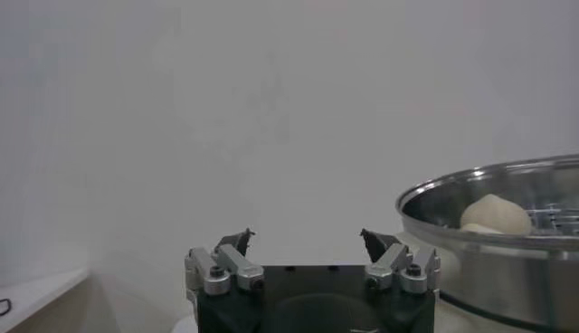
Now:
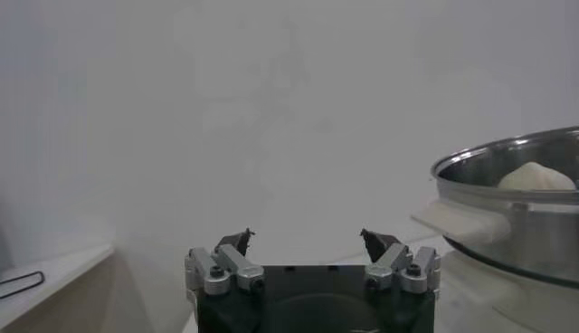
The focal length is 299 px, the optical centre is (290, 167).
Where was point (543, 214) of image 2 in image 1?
[489, 256]
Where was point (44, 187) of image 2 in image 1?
[17, 209]
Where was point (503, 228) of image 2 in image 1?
[455, 267]
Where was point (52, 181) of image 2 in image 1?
[25, 203]
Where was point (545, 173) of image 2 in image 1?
[503, 206]
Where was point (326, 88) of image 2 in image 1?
[304, 112]
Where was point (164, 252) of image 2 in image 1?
[141, 274]
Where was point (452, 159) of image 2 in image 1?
[417, 190]
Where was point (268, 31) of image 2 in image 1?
[248, 57]
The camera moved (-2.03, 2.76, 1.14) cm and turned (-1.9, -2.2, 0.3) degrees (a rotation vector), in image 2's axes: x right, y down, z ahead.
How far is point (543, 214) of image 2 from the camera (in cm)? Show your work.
Same point in image 1: (489, 256)
Lens distortion: small
Without the rotation = (489, 256) rotated by (1.9, 2.2, -0.3) degrees = (504, 246)
Disparity in x = 504 - 543 = -39 px
Pixels from centre = 504 - 290 = 214 px
Depth = (focal length * move right - pixels from centre * move ahead) / disparity = (299 * (-2.03) - 214 * 1.14) / (-39) = (-606.97 - 243.96) / (-39) = -850.93 / (-39) = 21.8 cm
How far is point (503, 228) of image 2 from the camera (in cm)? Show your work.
Same point in image 1: (455, 267)
Lens distortion: small
Without the rotation = (455, 267) rotated by (1.9, 2.2, -0.3) degrees = (469, 257)
Disparity in x = 469 - 503 = -34 px
Pixels from centre = 469 - 290 = 179 px
Depth = (focal length * move right - pixels from centre * move ahead) / disparity = (299 * (-2.03) - 179 * 1.14) / (-34) = (-606.97 - 204.06) / (-34) = -811.03 / (-34) = 23.9 cm
